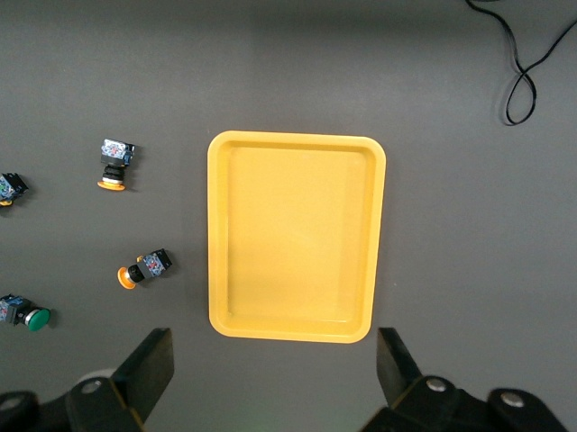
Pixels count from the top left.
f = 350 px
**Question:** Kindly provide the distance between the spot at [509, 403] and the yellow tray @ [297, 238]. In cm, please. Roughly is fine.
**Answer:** 48 centimeters

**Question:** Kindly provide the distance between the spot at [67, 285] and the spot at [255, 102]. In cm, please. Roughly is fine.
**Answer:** 46 centimeters

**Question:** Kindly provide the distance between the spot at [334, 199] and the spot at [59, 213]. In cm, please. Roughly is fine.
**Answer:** 46 centimeters

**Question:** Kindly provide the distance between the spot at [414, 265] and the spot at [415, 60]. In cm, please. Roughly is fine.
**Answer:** 32 centimeters

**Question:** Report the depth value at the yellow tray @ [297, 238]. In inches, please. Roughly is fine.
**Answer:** 22 inches

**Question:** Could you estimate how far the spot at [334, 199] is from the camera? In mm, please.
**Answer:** 555 millimeters

